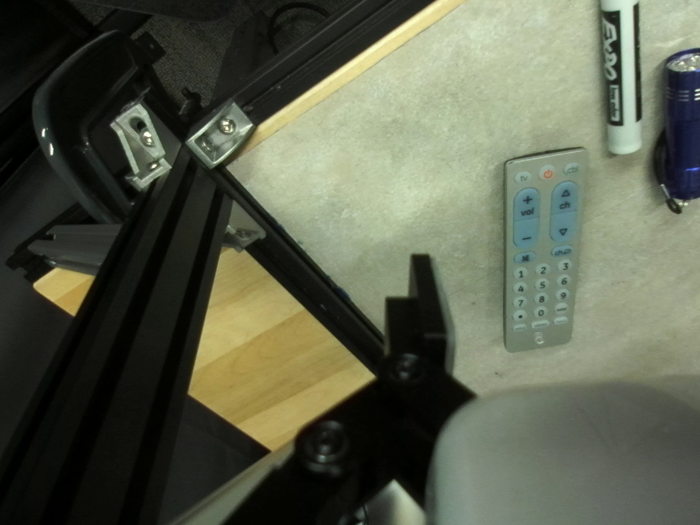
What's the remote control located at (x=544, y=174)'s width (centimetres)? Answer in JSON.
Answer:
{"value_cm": 5}
